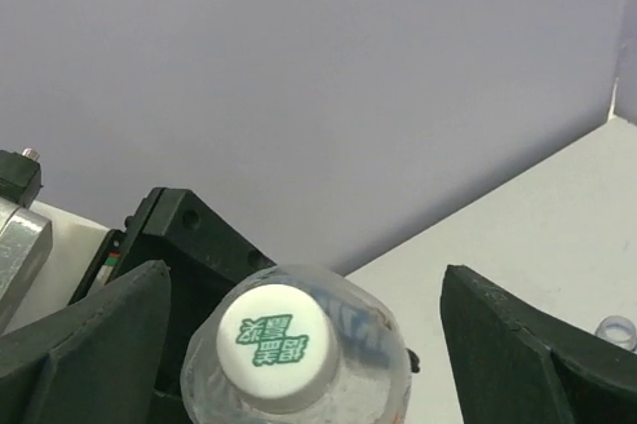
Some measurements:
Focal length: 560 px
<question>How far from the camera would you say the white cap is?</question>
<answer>about 144 millimeters</answer>
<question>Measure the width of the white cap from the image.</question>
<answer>about 29 millimeters</answer>
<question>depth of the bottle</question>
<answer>about 142 millimeters</answer>
